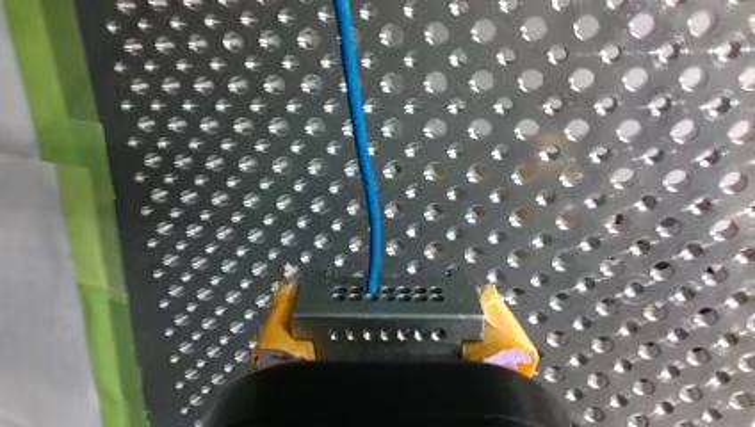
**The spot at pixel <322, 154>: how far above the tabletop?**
About 0.000 meters

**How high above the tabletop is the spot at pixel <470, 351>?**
About 0.141 meters

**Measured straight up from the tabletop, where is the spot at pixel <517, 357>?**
About 0.139 meters

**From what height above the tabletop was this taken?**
About 0.239 meters

